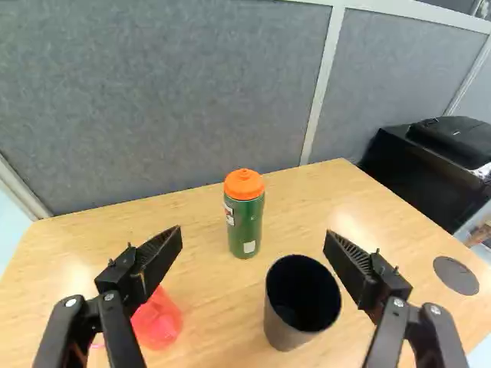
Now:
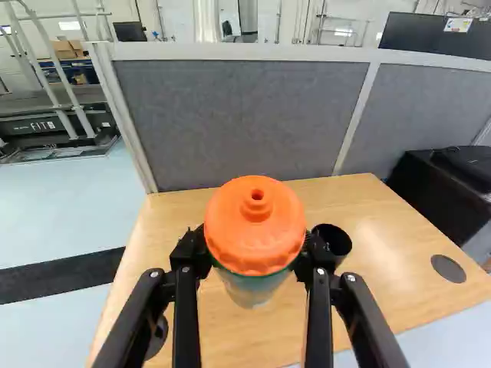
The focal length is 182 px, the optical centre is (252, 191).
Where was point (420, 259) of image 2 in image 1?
[421, 265]
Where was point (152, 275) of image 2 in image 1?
moved
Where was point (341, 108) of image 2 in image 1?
[300, 74]
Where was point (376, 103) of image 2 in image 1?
[344, 67]
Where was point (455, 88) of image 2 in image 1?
[431, 47]
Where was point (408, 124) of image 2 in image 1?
[382, 95]
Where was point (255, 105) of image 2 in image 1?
[175, 70]
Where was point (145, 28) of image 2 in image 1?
hidden
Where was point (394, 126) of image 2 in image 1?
[367, 97]
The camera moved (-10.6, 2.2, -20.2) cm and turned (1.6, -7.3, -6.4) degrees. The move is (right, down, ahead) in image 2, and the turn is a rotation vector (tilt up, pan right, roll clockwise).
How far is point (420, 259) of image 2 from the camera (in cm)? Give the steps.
Match in image 1: (421, 265)
Lens distortion: too large to triangulate
Depth by eye ≈ 55.6 cm
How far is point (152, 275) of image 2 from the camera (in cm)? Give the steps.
Match in image 1: it moved, so can't triangulate
Depth by eye ≈ 11.7 cm
